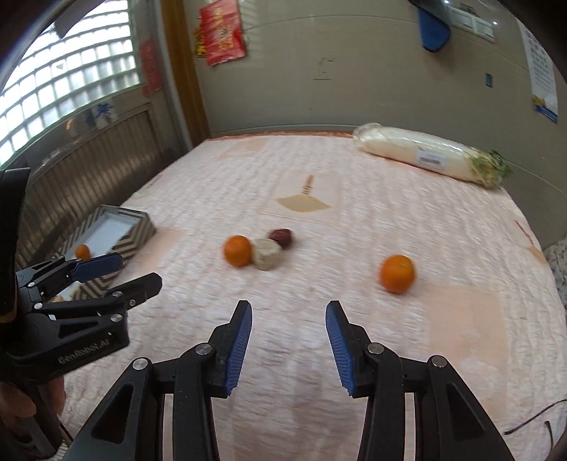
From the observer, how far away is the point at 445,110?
1.418 ft

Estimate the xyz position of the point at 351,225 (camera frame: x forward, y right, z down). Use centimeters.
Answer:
(25.3, 8.0, -3.2)

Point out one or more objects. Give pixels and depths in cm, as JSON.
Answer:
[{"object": "dark red date", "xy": [281, 237], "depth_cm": 22.9}, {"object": "wrapped white radish", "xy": [431, 154], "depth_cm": 30.0}, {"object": "striped tray", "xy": [136, 234], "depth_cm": 25.9}, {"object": "pale round fruit", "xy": [267, 254], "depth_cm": 20.9}]

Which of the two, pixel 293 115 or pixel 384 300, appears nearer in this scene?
pixel 384 300

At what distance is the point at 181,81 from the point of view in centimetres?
54.9

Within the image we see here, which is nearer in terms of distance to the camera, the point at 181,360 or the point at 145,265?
the point at 181,360

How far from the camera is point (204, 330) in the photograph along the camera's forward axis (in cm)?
17.7

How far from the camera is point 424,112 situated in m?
0.471

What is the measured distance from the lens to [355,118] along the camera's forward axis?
0.581 metres

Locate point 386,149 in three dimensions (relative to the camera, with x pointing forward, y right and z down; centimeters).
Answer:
(35.2, 19.3, -19.5)

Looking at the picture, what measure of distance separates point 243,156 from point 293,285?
0.373 m

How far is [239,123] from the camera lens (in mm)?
717

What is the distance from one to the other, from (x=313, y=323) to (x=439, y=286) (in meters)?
0.131

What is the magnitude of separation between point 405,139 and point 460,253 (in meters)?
0.242

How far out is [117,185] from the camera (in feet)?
1.618

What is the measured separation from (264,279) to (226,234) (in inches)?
3.66

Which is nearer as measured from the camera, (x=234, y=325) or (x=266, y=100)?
(x=234, y=325)

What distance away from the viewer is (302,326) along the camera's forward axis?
0.171m
